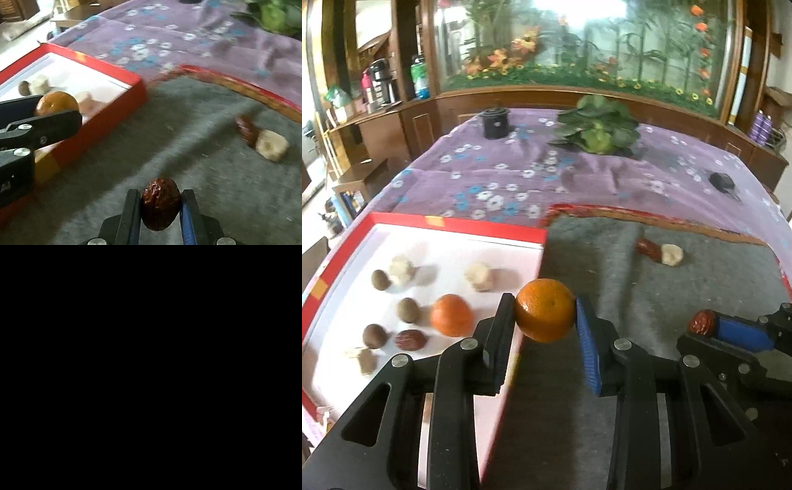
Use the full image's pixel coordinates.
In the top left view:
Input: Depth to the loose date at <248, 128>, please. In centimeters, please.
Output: 21.6 cm
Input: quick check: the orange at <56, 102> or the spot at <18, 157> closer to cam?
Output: the spot at <18, 157>
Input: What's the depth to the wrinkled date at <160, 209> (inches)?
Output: 4.2 in
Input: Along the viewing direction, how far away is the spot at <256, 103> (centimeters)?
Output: 24.5 cm
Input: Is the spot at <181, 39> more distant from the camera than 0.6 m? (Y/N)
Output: N
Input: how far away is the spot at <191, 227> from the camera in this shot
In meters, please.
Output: 0.085 m
